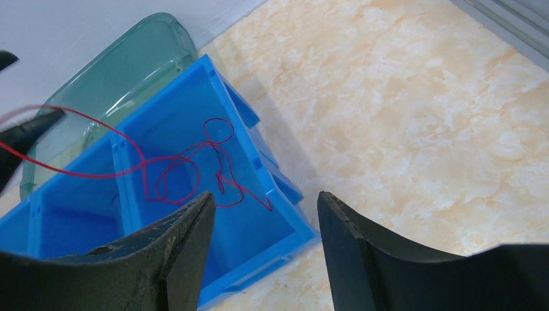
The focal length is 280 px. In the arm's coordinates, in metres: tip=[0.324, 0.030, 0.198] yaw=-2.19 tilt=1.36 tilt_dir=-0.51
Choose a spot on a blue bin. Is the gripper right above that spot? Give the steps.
Blue bin: pixel (81, 212)
Where the gripper would land: (344, 246)
Gap right in the picture ~ -0.365 m
Gap up in the picture ~ 0.061 m
Picture right, in the arm's axes = (cos(yaw), sin(yaw)) = (cos(-2.19), sin(-2.19)) = (-0.580, -0.814)
Picture up, in the arm's axes = (-sin(yaw), cos(yaw)) = (0.814, -0.580)
Move = gap right * picture right + gap up * picture up = -0.365 * (-0.580, -0.814) + 0.061 * (0.814, -0.580) = (0.261, 0.262) m
New position = tip + move = (0.324, 0.030) + (0.261, 0.262) = (0.585, 0.292) m
Distance to move = sqrt(0.261**2 + 0.262**2) = 0.370 m
Lined up (within 0.02 m)? 0.370 >= 0.02, so no
